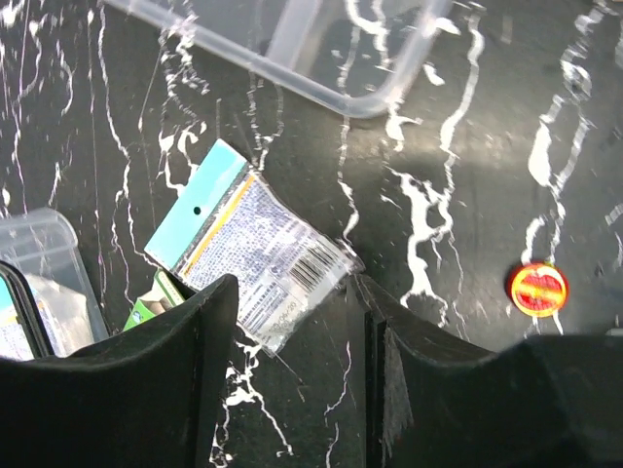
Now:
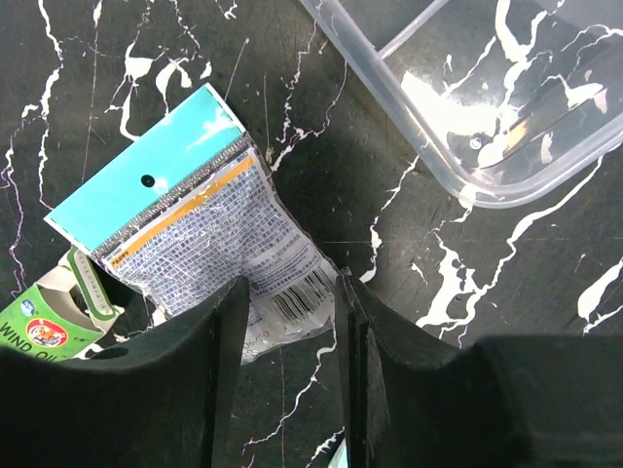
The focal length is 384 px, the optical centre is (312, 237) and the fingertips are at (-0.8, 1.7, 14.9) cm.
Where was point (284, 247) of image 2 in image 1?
[287, 229]
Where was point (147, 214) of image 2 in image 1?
[199, 233]
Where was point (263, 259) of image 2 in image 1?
[275, 243]
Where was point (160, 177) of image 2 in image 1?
[203, 207]
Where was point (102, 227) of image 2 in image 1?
[175, 251]
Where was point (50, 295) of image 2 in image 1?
[149, 305]
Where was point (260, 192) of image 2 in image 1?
[264, 196]
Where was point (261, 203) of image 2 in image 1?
[267, 204]
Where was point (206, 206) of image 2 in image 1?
[231, 217]
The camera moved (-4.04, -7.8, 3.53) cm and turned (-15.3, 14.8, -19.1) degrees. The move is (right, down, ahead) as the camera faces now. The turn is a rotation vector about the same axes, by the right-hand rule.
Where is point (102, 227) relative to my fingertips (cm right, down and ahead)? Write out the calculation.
Same point in image 1: (175, 251)
Lens distortion: small
Corrected for the turn = (175, 251) rotated by (15.3, -14.8, 19.1) degrees = (63, 68)
Shift in y = 68 − 227 = -159 px
Pixels from centre = 68 − 237 = -169 px
Depth = (focal length × move down − pixels from centre × move ahead) / shift = (384 × (-7.8) − (-169) × 3.53) / (-159) = (-2995.2 − (-596.57)) / (-159) = -2398.63 / (-159) = 15.1 cm
Right of the camera = (x − centre x) × depth / focal length = (102 − 312) × 15.1 / 384 = -8.3 cm
Down from the camera = (y − centre y) × depth / focal length = (227 − 237) × 15.1 / 384 = -0.4 cm
From the fingertips = (right, down, depth) − fingertips = (-8.3, -0.4, 15.1) − (-0.8, 1.7, 14.9) = (-7.5, -2.1, 0.2) cm
Between the fingers? no
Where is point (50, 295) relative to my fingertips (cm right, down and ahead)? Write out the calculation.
Same point in image 1: (149, 305)
Lens distortion: small
Corrected for the turn = (149, 305) rotated by (15.3, -14.8, 19.1) degrees = (15, 120)
Shift in y = 120 − 295 = -175 px
Pixels from centre = 120 − 237 = -117 px
Depth = (focal length × move down − pixels from centre × move ahead) / shift = (384 × (-7.8) − (-117) × 3.53) / (-175) = (-2995.2 − (-413.01)) / (-175) = -2582.19 / (-175) = 14.8 cm
Right of the camera = (x − centre x) × depth / focal length = (50 − 312) × 14.8 / 384 = -10.1 cm
Down from the camera = (y − centre y) × depth / focal length = (295 − 237) × 14.8 / 384 = 2.2 cm
From the fingertips = (right, down, depth) − fingertips = (-10.1, 2.2, 14.8) − (-0.8, 1.7, 14.9) = (-9.3, 0.5, -0.1) cm
Between the fingers? no
